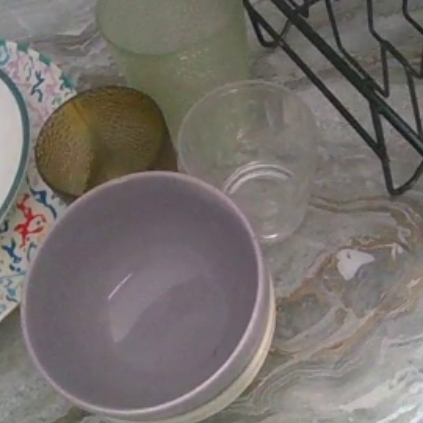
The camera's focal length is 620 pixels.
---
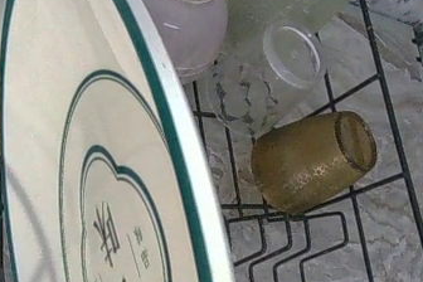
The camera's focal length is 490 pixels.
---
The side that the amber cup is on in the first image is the left.
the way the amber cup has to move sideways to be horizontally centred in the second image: left.
